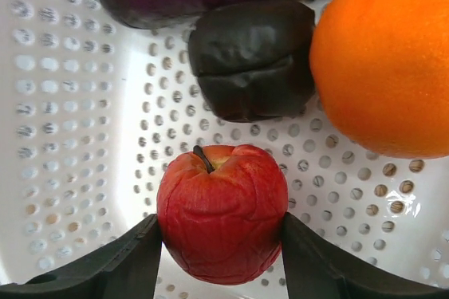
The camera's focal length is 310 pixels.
(1) Which side of the frame, right or left, holds the white basket near (85, 102)?
Solution: left
(2) To carry the orange near (395, 51) over to the apple, should the arm head toward the right side of the frame?
Solution: no
(3) If x increases rightward in the image, is the image x of the apple minus the image x of the orange near (395, 51) positive or negative?
Solution: negative
